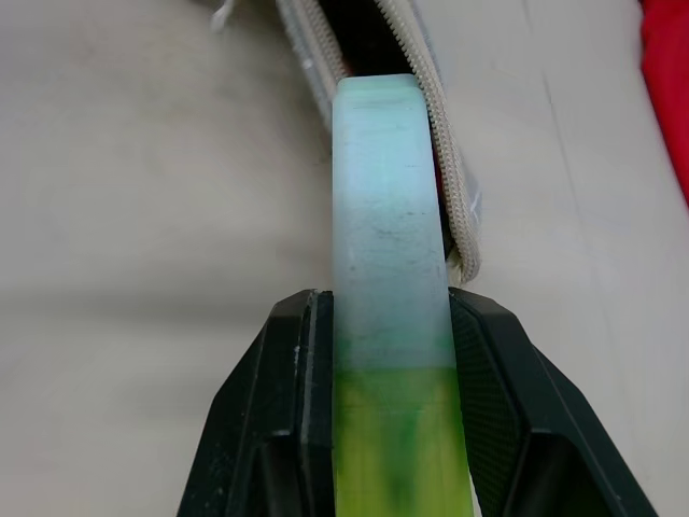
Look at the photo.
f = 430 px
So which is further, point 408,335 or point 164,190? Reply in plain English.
Between point 408,335 and point 164,190, the object deeper in the scene is point 164,190.
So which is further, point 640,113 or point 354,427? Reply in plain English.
Between point 640,113 and point 354,427, the object deeper in the scene is point 640,113.
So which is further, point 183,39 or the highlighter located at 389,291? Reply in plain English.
Between point 183,39 and the highlighter located at 389,291, the object deeper in the scene is point 183,39.
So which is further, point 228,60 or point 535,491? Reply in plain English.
Between point 228,60 and point 535,491, the object deeper in the scene is point 228,60.
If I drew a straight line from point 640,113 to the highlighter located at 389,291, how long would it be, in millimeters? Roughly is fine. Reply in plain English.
The direct distance between point 640,113 and the highlighter located at 389,291 works out to 438mm.
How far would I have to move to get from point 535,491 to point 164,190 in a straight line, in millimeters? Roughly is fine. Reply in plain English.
As the crow flies, point 535,491 to point 164,190 is 151mm.
